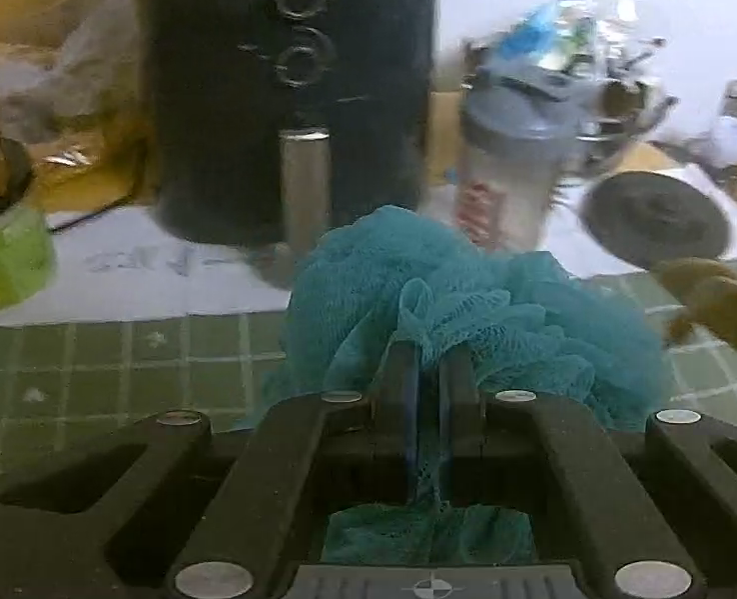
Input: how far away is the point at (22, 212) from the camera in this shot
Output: 0.514m.
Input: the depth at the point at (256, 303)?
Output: 0.586m.
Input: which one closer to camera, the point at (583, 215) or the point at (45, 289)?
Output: The point at (45, 289).
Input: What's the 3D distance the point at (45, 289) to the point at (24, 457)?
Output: 0.165m.
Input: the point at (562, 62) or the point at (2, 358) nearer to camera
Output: The point at (2, 358).
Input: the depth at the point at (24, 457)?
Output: 0.468m.
